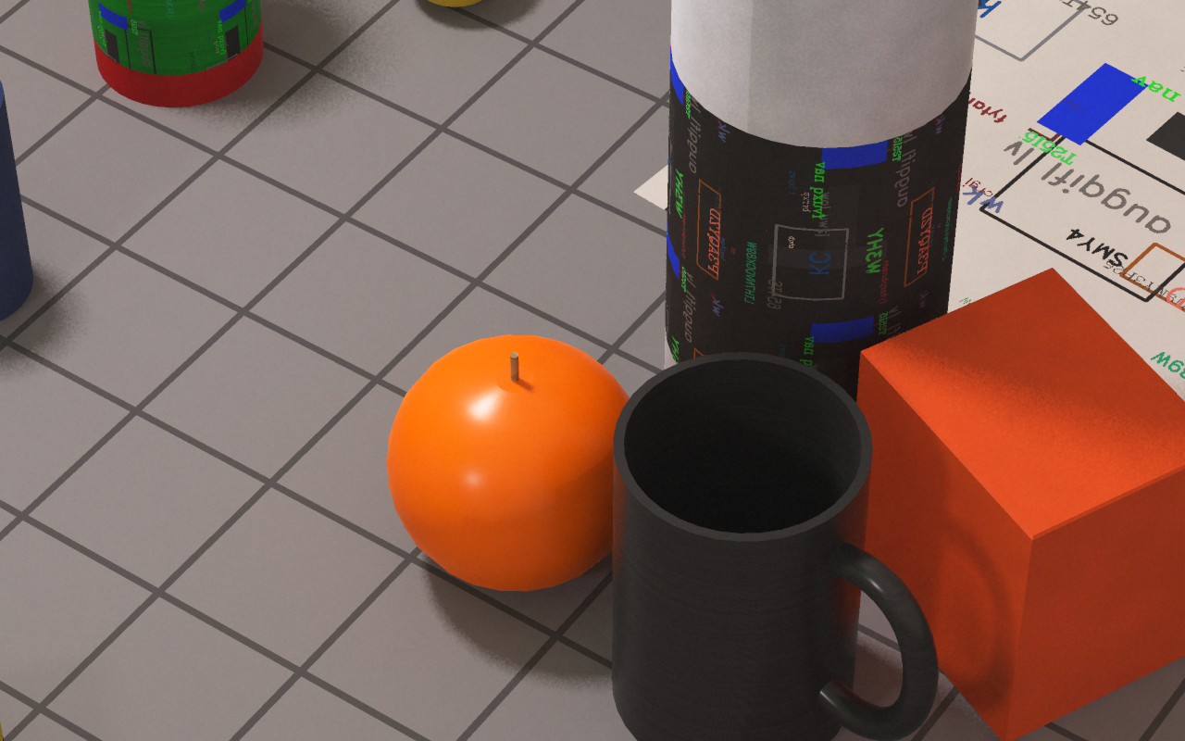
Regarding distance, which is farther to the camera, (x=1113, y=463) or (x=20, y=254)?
(x=20, y=254)

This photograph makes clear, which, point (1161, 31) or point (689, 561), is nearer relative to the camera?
point (689, 561)

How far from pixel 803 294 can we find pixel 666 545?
0.106 m

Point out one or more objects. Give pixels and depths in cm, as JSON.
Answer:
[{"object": "mug", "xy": [755, 596], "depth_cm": 97.2}]

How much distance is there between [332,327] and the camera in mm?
1162

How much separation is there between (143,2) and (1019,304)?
34.3 cm

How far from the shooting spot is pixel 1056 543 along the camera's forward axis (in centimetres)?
98.1

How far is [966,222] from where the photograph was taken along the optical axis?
119.7 cm

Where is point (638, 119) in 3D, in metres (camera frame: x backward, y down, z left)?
(-1.234, -0.088, -0.016)

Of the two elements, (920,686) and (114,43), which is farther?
(114,43)

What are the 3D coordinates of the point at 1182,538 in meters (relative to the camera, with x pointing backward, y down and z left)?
(-1.017, 0.049, -0.171)

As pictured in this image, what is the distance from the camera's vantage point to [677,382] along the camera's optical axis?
3.293 feet

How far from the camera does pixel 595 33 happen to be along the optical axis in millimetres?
1266

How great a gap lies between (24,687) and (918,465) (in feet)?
0.906

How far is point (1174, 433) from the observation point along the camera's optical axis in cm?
100.1

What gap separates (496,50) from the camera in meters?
1.260

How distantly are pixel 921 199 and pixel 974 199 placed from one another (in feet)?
0.612

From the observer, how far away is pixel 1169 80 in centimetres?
124.8
